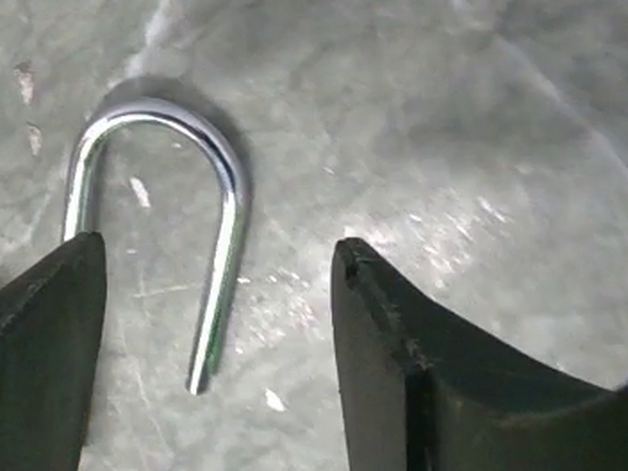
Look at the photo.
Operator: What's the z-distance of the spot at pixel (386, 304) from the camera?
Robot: ~11 centimeters
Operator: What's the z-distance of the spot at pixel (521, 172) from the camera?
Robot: ~17 centimeters
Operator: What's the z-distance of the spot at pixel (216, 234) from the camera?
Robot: ~19 centimeters
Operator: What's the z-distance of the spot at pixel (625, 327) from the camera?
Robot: ~18 centimeters
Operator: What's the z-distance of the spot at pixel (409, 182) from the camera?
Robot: ~17 centimeters
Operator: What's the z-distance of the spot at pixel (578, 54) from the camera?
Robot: ~15 centimeters
